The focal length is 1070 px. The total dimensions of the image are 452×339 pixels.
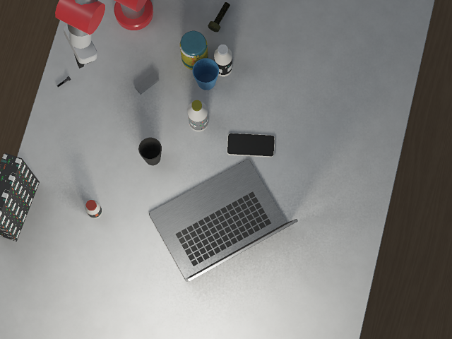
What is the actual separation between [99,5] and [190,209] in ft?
2.289

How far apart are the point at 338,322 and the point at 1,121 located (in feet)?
5.589

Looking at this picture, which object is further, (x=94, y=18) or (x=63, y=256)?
(x=63, y=256)

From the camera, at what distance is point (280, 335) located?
10.129ft

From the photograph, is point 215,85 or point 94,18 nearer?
point 94,18

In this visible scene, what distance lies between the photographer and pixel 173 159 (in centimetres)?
322.3

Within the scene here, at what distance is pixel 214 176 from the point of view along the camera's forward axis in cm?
319.7

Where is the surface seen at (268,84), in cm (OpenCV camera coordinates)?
(12.9, -26.2, 328.0)

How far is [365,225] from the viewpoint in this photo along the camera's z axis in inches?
124.66

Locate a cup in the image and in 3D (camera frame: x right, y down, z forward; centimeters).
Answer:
(205,73), at (-6.2, -29.5, 328.7)

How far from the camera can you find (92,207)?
121.71 inches

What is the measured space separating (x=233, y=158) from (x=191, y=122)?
171mm

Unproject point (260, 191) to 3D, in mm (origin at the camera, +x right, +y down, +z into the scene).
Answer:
(104, 64, 3184)

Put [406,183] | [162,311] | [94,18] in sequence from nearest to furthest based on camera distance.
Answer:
[94,18] → [162,311] → [406,183]

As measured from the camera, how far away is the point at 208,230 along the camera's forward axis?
3.154 m

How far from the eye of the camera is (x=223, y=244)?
3143mm

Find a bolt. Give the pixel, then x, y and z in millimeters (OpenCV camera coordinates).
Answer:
[219,18], at (-21, -470, 3308)

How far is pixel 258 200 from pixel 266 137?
19.8cm

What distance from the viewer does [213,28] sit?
3.300 metres
